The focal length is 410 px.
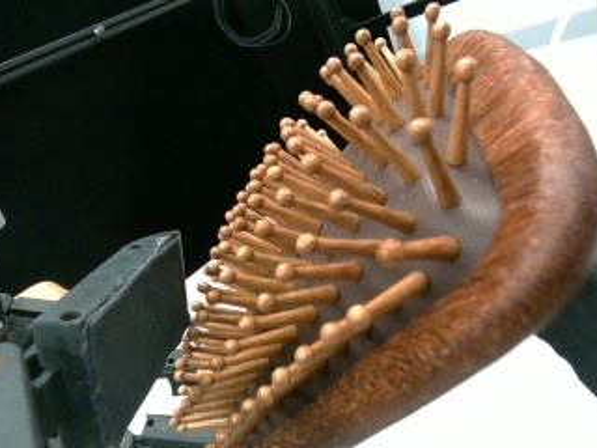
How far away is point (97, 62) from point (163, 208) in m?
0.448

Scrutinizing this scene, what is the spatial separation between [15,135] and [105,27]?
365mm

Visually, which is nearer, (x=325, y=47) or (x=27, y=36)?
(x=27, y=36)

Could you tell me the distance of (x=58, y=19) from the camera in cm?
108.2

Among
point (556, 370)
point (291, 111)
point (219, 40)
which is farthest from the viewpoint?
point (291, 111)

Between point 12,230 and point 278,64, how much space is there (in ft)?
3.181

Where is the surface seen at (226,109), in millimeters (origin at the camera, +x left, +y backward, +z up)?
(243, -1400, 392)

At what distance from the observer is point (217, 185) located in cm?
140.4

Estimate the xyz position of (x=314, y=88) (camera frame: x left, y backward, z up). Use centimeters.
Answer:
(-6.1, -149.7, 50.0)

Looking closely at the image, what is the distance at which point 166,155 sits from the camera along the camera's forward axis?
1.304 meters

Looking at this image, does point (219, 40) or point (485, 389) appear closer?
point (485, 389)

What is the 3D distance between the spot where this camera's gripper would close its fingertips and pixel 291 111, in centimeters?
145.6

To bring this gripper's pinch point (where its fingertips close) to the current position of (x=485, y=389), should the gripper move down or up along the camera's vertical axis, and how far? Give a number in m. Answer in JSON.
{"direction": "down", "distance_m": 0.083}

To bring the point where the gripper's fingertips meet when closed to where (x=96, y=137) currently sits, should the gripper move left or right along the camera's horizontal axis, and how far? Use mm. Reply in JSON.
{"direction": "left", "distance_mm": 588}

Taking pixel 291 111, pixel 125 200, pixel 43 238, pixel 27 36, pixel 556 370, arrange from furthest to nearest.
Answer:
1. pixel 291 111
2. pixel 125 200
3. pixel 43 238
4. pixel 27 36
5. pixel 556 370

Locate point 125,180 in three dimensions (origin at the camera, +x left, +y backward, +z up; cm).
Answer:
(51.4, -124.0, 13.1)

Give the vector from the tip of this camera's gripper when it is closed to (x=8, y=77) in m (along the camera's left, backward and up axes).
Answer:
(0.717, -0.904, 0.362)

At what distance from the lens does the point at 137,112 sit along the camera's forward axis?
4.053 ft

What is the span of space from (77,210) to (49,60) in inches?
15.55

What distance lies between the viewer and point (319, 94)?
1513 millimetres

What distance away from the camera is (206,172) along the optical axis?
1.378 meters

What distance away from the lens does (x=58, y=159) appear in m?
1.135

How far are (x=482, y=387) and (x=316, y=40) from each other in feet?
4.762

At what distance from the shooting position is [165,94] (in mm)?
1278

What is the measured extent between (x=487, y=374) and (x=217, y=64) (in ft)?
4.457

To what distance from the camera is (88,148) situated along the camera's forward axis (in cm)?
117.4

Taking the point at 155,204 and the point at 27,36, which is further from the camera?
the point at 155,204
